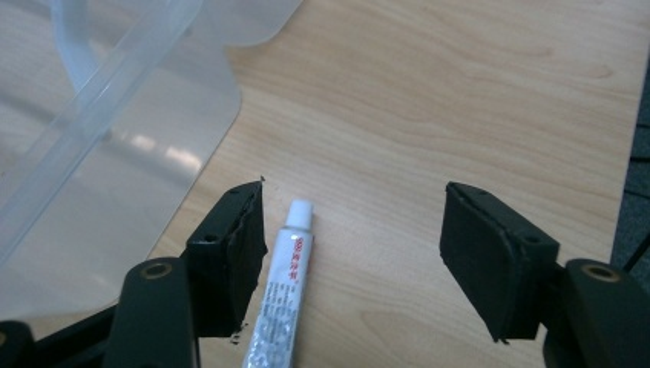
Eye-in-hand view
Measured from the camera, the farther of the tube located at (282, 295) and pixel (569, 207) is pixel (569, 207).
Going straight from pixel (606, 69) to the tube located at (282, 295) covers 26.9 centimeters.
Seen from the camera, pixel (310, 319) lies at a depth of 18.6 centimeters.
Pixel (609, 59) has a depth from the camera of 23.8 centimeters.
Comparing pixel (586, 112) with pixel (436, 293), the object at greater depth is pixel (586, 112).
Pixel (606, 69) sits 23.5 centimeters from the camera.
The z-distance from the camera to pixel (195, 186) is 21.5 centimeters.
